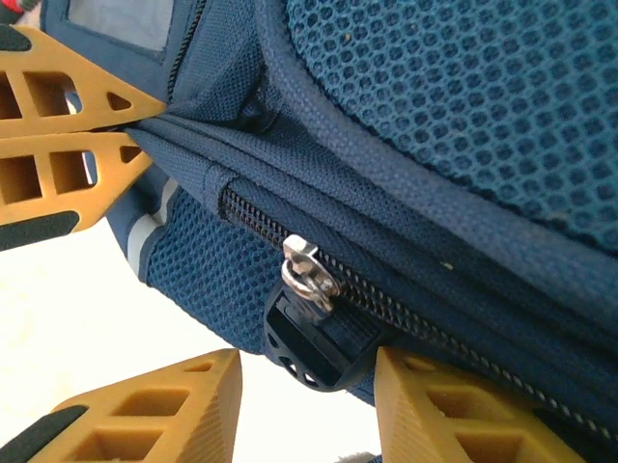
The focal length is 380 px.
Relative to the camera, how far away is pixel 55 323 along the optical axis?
266 mm

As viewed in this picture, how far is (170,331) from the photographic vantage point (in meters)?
0.204

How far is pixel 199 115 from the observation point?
0.096 meters

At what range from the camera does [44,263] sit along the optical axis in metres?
0.283

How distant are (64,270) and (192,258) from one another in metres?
0.186

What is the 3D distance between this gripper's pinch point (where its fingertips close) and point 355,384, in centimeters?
1.8

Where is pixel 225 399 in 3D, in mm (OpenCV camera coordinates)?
(-17, 36, 79)

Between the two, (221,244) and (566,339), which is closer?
(566,339)

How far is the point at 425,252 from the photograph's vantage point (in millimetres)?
63

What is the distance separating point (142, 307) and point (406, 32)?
208 millimetres

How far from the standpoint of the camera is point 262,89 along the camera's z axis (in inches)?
3.63

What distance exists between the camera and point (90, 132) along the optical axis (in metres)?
0.099

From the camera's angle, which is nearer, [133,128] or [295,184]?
[295,184]

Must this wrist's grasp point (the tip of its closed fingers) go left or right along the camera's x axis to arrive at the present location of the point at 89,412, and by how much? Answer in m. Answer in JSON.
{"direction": "left", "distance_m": 0.037}

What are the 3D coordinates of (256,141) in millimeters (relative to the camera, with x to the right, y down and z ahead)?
(-11, -19, 80)

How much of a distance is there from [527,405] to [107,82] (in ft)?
0.392

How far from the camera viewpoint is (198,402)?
0.215ft

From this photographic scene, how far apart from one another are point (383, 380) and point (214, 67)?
0.273ft

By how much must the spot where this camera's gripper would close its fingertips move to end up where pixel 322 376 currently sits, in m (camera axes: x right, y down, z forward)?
(0.003, 0.003, 0.000)

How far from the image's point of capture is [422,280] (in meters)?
0.062

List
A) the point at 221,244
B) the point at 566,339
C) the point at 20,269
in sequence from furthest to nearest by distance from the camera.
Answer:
the point at 20,269 → the point at 221,244 → the point at 566,339

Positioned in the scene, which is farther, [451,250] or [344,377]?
[344,377]

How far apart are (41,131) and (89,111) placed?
1.2 cm

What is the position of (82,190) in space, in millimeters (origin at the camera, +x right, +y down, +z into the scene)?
(-59, -10, 100)

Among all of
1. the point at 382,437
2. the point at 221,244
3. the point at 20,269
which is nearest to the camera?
the point at 382,437

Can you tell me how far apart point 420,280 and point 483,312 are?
11 millimetres

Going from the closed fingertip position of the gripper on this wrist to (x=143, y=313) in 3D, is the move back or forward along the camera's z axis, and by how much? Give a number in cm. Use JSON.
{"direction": "forward", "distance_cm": 12.3}
